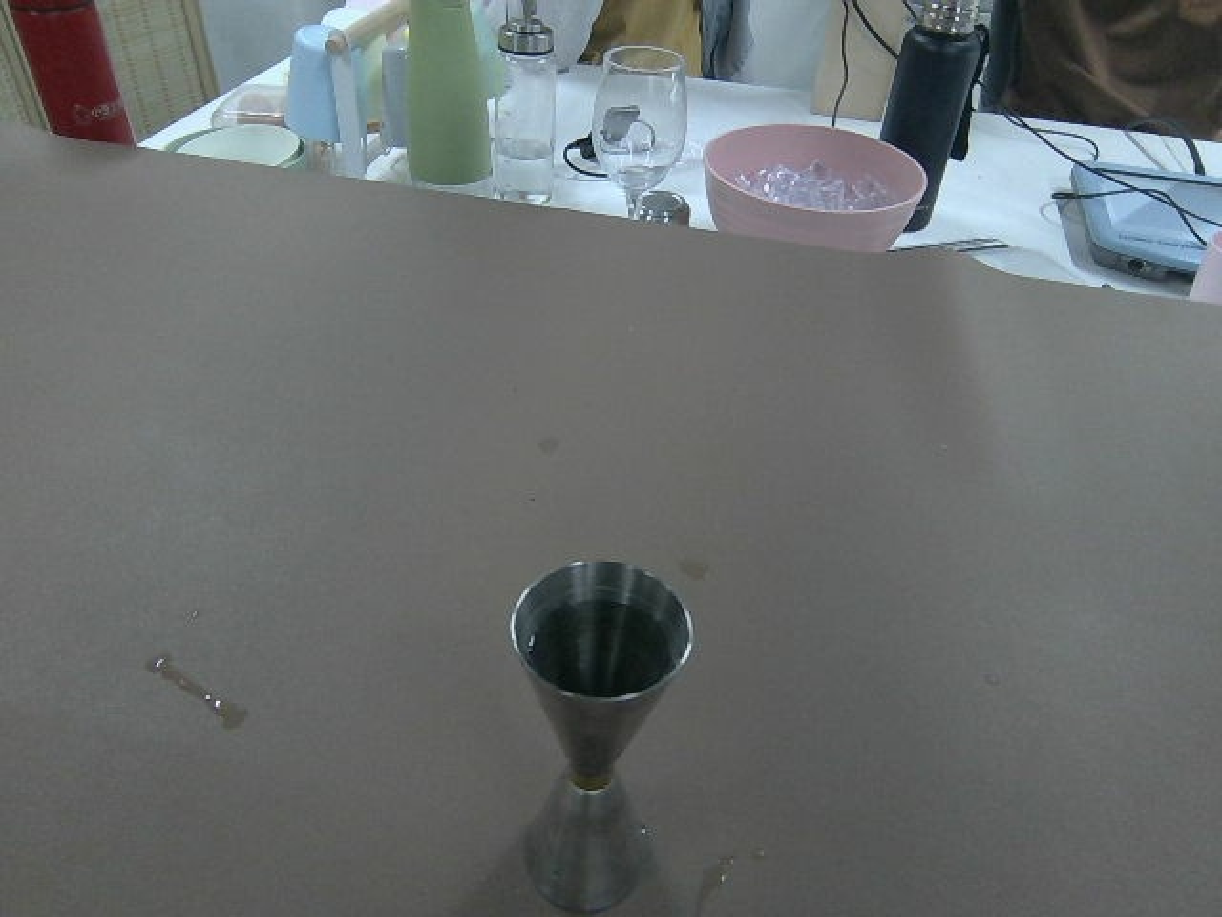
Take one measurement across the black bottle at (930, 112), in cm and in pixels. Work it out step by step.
True size: about 6.8 cm
Opposite edges: (889, 102), (959, 120)
Apparent size = sqrt((959 - 889)^2 + (120 - 102)^2) = 72 px
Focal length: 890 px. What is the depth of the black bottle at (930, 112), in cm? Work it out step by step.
Distance = focal length * true size / apparent size = 890 * 6.8 / 72 = 84.1 cm
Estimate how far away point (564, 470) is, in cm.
45.2
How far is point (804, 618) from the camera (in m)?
0.39
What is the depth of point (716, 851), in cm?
30.4
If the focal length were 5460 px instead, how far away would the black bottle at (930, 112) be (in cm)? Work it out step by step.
Distance = focal length * true size / apparent size = 5460 * 6.8 / 72 = 515.7 cm
